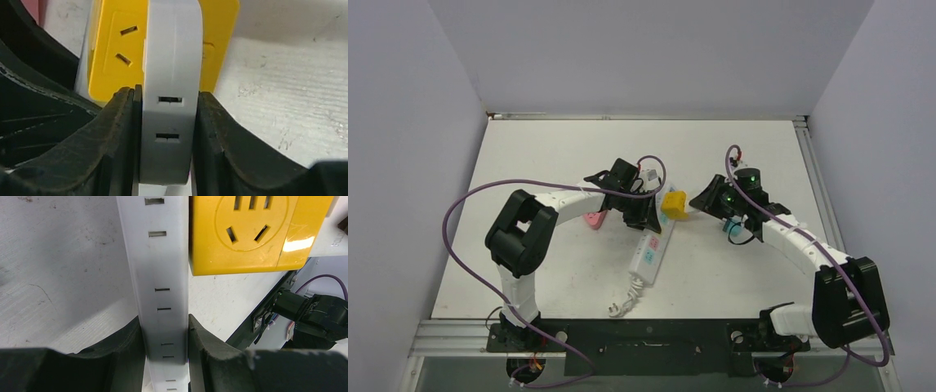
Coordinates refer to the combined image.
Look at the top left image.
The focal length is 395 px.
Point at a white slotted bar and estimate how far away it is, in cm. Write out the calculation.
Position in the image: (172, 50)
Endpoints: (144, 83), (198, 86)
Apparent size = sqrt((198 - 144)**2 + (86 - 83)**2) = 54 px
True size ~ 1.6 cm
Depth = focal length * true size / apparent size = 395 * 1.6 / 54 = 11.7 cm
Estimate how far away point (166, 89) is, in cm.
11.9
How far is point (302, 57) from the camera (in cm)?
22.8
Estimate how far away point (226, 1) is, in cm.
17.6
